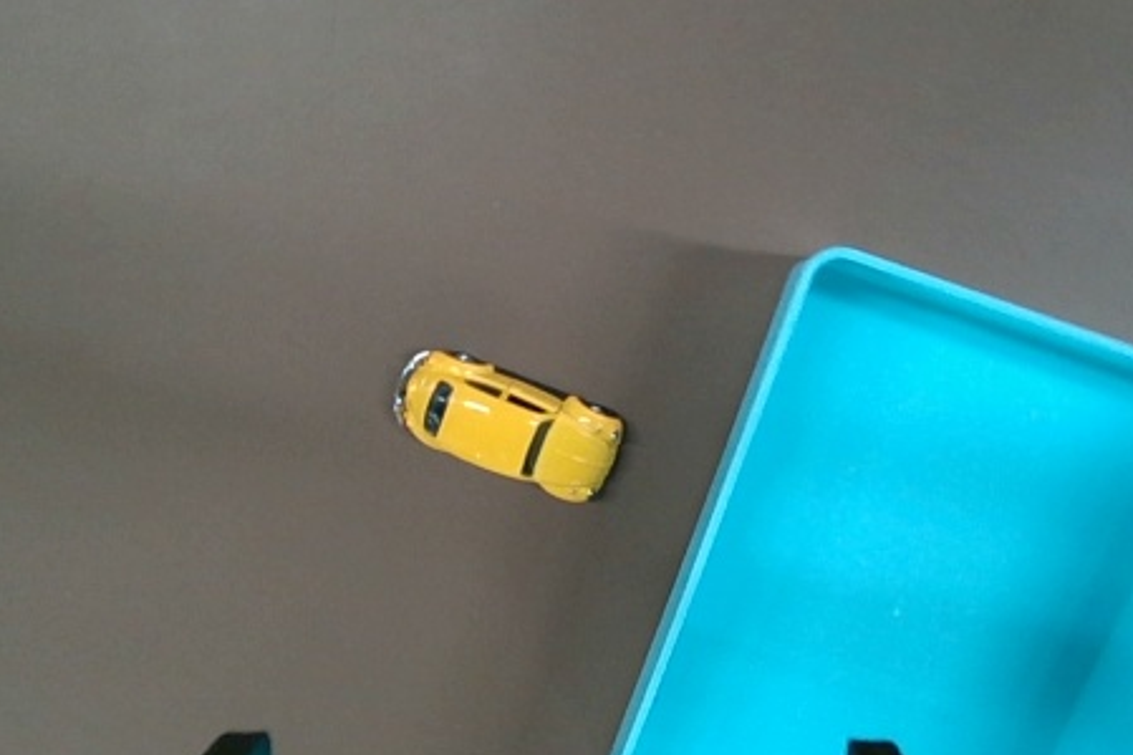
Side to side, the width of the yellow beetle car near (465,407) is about four centimetres.
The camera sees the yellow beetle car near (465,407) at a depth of forty-five centimetres.
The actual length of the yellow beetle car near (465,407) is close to eleven centimetres.
